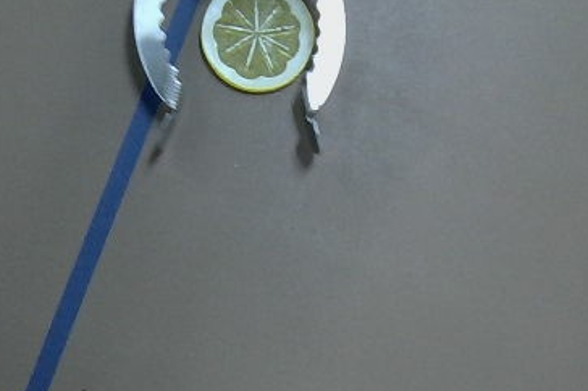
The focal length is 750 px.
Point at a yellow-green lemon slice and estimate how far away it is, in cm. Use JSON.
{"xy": [259, 28], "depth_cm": 38.7}
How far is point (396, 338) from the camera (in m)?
0.382
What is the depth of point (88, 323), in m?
0.361
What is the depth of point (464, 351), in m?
0.386
